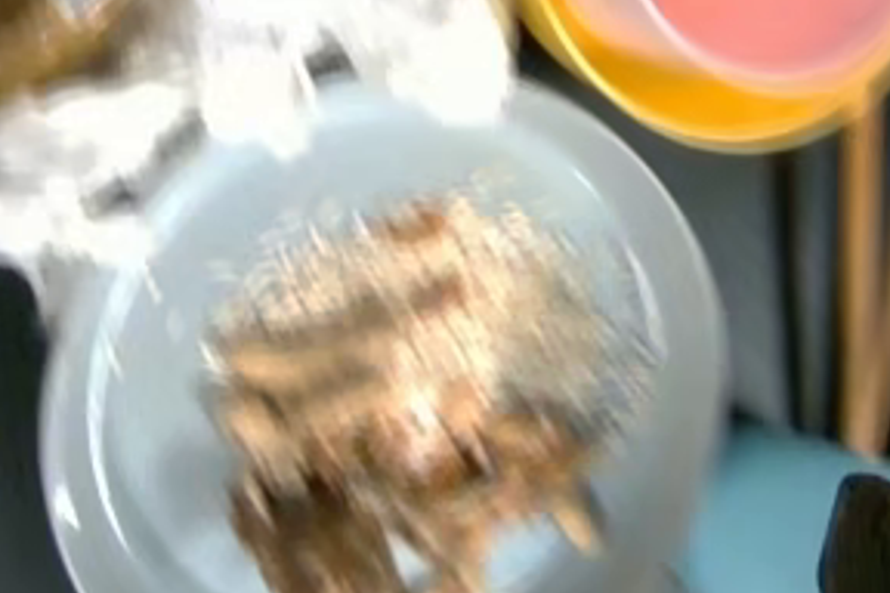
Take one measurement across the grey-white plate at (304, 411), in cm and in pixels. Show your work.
Physical size ≈ 19.1 cm
Edges: (44, 416), (723, 404)
Size in pixels = √((723 − 44)² + (416 − 404)²) = 679 px
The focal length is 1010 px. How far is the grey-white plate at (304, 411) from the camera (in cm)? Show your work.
Depth = focal length × physical size / size in pixels = 1010 × 19.1 / 679 = 28.4 cm
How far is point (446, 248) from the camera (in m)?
0.271
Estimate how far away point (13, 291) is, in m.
0.251
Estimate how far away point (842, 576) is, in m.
0.092
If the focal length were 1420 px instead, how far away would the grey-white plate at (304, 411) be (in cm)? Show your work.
Depth = focal length × physical size / size in pixels = 1420 × 19.1 / 679 = 39.9 cm
